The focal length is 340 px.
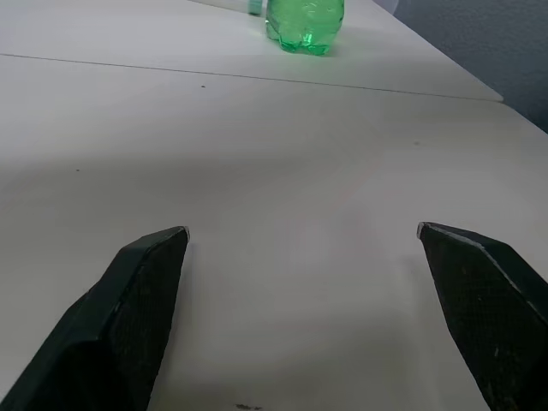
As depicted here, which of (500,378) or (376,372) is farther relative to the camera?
(376,372)

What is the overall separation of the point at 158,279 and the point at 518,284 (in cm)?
7.4

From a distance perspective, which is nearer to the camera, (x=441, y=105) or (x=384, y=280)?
(x=384, y=280)

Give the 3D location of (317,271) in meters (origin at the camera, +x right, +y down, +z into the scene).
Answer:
(0.016, 0.022, 0.115)

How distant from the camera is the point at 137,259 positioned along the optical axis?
0.072m

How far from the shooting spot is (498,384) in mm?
66

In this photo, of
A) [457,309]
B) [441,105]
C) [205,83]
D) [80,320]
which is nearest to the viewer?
[80,320]

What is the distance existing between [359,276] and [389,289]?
0.010m

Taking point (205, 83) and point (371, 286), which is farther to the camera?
point (205, 83)

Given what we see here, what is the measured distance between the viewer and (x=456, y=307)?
81 mm

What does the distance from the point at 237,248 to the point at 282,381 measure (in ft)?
0.145

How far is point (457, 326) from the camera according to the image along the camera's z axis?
0.080 m

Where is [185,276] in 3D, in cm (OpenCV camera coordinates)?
(-2.7, 2.2, 10.8)

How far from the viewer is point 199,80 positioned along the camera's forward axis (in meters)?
0.215

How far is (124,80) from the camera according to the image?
0.198 metres

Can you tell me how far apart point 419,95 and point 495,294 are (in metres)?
0.236

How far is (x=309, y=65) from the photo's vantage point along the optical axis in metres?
0.265

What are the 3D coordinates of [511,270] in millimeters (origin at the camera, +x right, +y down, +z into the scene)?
(48, 13, 67)

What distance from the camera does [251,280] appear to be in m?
0.109

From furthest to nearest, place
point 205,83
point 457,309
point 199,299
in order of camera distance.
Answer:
point 205,83
point 199,299
point 457,309

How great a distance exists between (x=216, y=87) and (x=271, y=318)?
6.20 inches

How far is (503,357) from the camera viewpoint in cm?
6.5
